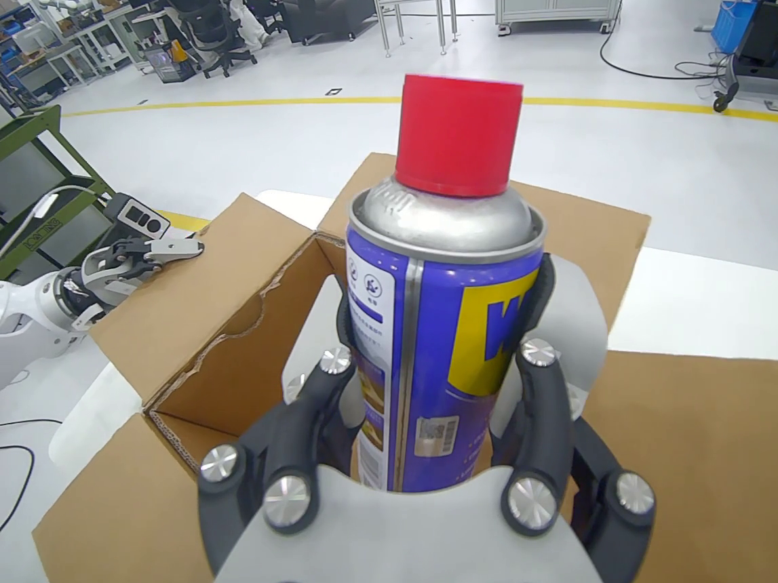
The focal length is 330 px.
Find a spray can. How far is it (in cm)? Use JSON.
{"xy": [444, 247], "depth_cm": 8.3}
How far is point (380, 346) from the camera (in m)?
0.100
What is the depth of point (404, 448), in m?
0.112
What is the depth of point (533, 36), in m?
2.676
